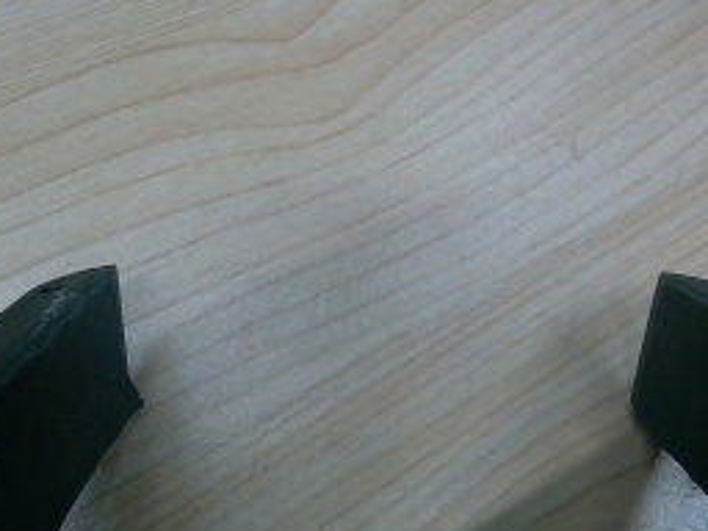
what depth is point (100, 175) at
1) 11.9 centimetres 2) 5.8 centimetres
1

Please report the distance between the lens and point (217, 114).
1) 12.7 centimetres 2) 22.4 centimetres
1

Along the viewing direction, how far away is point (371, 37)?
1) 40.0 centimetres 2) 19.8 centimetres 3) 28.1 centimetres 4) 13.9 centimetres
4

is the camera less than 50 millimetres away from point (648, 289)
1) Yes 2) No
2

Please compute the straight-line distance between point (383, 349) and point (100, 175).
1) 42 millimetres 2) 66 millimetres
2

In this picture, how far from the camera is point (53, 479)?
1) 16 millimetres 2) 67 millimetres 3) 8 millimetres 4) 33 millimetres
2

